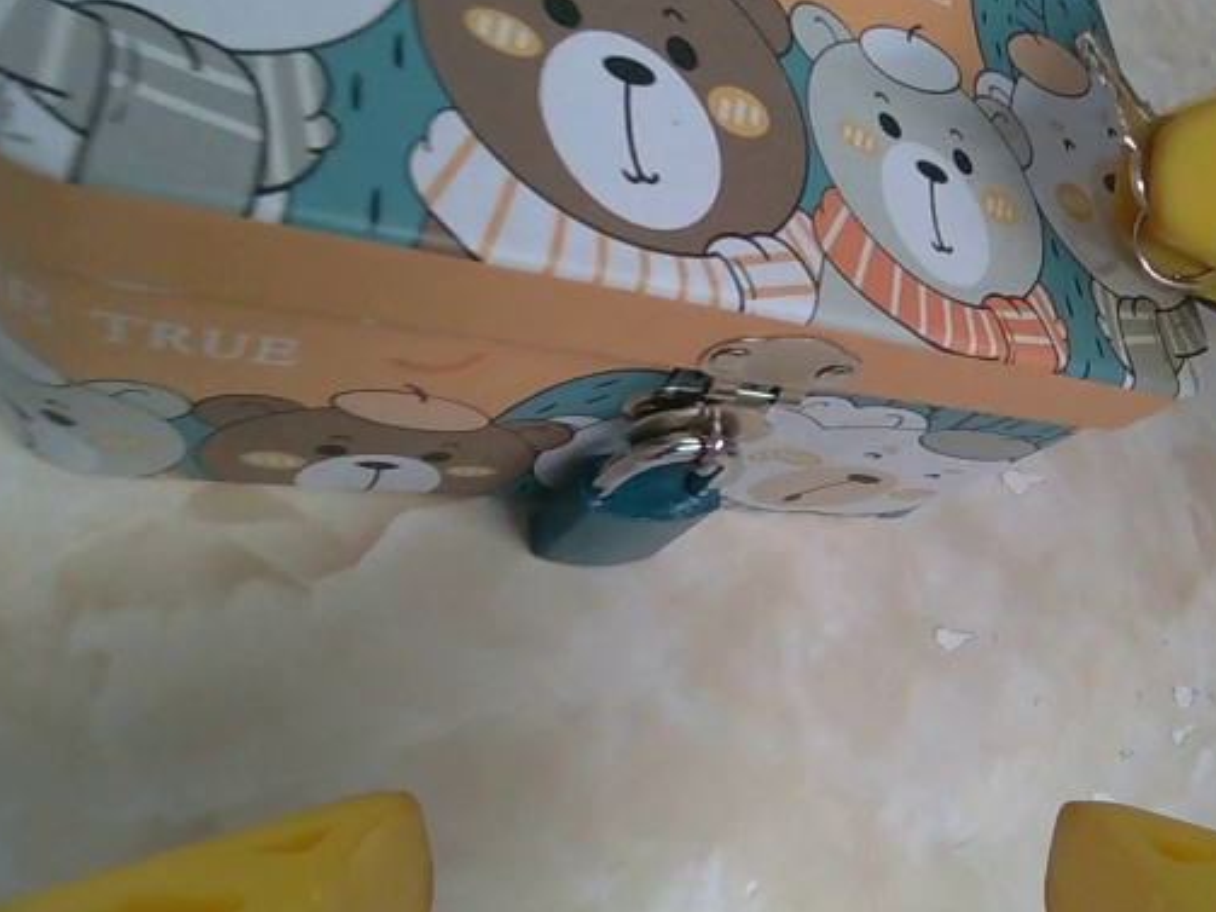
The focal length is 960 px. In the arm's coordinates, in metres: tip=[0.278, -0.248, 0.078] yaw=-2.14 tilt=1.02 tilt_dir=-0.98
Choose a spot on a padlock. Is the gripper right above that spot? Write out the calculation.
Padlock: at (627, 504)
Going straight down, the gripper lands at: (503, 881)
Gap right in the picture ≈ 0.000 m
Gap up in the picture ≈ 0.051 m
Picture right, in the arm's axes = (cos(yaw), sin(yaw)) = (cos(-2.14), sin(-2.14)) = (-0.539, -0.842)
Picture up, in the arm's axes = (-sin(yaw), cos(yaw)) = (0.842, -0.539)
Move = gap right × picture right + gap up × picture up = 0.000 × (-0.539, -0.842) + 0.051 × (0.842, -0.539) = (0.043, -0.027) m
Target = tip + move = (0.278, -0.248) + (0.043, -0.027) = (0.321, -0.275) m
Length of the move = √(0.043² + (-0.027)²) = 0.051 m
Lined up (within 0.02 m)? 0.051 ≥ 0.02, so no
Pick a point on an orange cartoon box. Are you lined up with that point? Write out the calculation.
Orange cartoon box: at (363, 201)
Going straight down, the gripper lands at: (503, 881)
Gap right in the picture ≈ -0.048 m
Gap up in the picture ≈ 0.051 m
Picture right, in the arm's axes = (cos(yaw), sin(yaw)) = (cos(-2.14), sin(-2.14)) = (-0.539, -0.842)
Picture up, in the arm's axes = (-sin(yaw), cos(yaw)) = (0.842, -0.539)
Move = gap right × picture right + gap up × picture up = -0.048 × (-0.539, -0.842) + 0.051 × (0.842, -0.539) = (0.069, 0.013) m
Target = tip + move = (0.278, -0.248) + (0.069, 0.013) = (0.347, -0.235) m
Length of the move = √(0.069² + 0.013²) = 0.070 m
Lined up (within 0.02 m)? 0.070 ≥ 0.02, so no
